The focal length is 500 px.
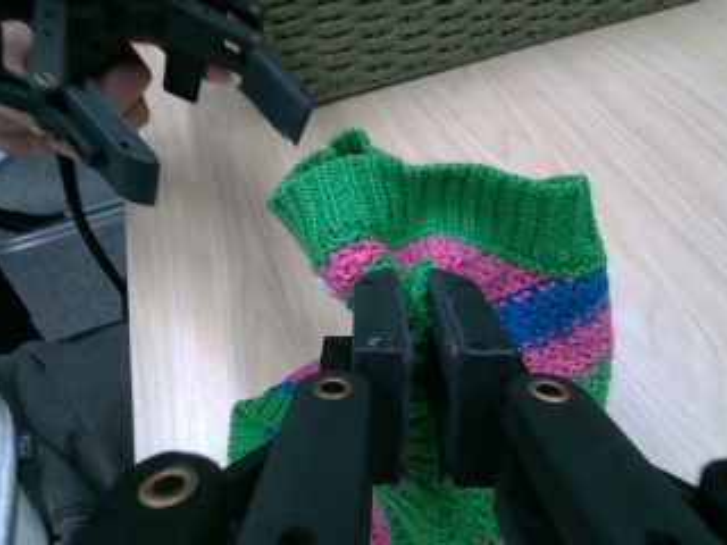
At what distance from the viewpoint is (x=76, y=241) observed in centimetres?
125.4

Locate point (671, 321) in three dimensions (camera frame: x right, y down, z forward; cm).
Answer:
(14.2, 2.3, 22.7)

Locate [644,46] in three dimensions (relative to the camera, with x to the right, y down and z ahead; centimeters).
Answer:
(20.4, -16.5, 35.7)

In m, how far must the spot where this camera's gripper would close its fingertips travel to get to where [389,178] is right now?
0.04

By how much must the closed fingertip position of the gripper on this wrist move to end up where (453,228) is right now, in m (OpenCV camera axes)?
(0.014, -0.018, 0.014)

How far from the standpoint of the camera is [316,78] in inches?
13.54

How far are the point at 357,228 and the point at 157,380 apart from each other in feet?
0.54

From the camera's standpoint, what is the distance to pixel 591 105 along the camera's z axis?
0.32 metres

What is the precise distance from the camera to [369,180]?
12.9cm

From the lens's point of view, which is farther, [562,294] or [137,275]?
[137,275]

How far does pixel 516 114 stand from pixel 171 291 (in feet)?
0.80

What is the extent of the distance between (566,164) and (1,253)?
1440 mm

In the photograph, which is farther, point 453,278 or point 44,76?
point 44,76

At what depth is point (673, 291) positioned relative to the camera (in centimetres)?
23.6

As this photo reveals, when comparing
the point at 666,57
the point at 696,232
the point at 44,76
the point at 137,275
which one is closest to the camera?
the point at 44,76

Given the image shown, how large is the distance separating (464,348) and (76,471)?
1.075ft

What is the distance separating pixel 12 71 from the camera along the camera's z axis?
7.29 inches

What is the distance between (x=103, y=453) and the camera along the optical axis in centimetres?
32.0

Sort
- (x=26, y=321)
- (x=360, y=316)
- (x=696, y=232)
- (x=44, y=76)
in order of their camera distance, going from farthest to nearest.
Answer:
(x=26, y=321), (x=696, y=232), (x=44, y=76), (x=360, y=316)

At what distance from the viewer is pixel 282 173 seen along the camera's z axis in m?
0.32

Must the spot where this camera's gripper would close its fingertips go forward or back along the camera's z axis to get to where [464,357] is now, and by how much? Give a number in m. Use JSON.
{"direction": "back", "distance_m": 0.040}

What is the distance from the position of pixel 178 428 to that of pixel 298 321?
7.5cm

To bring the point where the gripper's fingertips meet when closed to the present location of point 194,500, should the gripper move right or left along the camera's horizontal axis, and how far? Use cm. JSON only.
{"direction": "left", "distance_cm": 2.6}

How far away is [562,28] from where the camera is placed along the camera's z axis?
369 mm

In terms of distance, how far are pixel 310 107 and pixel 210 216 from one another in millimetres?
121

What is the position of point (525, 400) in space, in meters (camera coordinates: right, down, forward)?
(0.022, 0.017, 0.066)

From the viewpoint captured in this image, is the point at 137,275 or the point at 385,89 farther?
the point at 385,89
